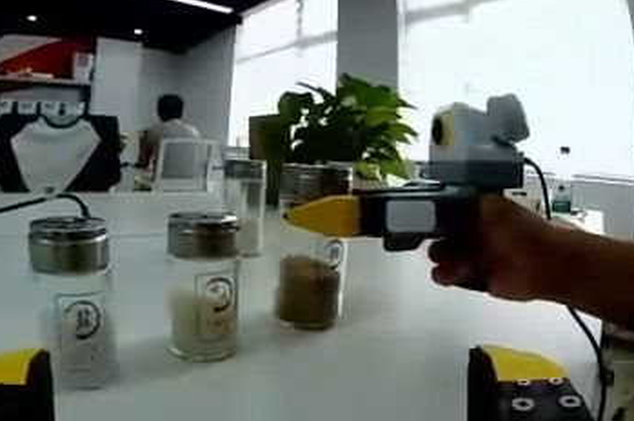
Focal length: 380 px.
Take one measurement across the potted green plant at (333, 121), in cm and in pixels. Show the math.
Real span ≈ 36.0 cm
Endpoints: (279, 108), (408, 139)
Span in the image = √((408 - 279)² + (139 - 108)²) = 133 px
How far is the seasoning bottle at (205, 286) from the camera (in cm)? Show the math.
Real span ≈ 3.8 cm
Endpoints: (171, 286), (237, 286)
Span in the image = 237 - 171 = 66 px
Distance from the camera = focal length · real span / span in the image = 380 · 3.8 / 66 = 21.9 cm
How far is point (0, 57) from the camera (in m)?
3.99
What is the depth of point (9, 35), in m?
4.03
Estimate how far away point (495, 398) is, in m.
0.07
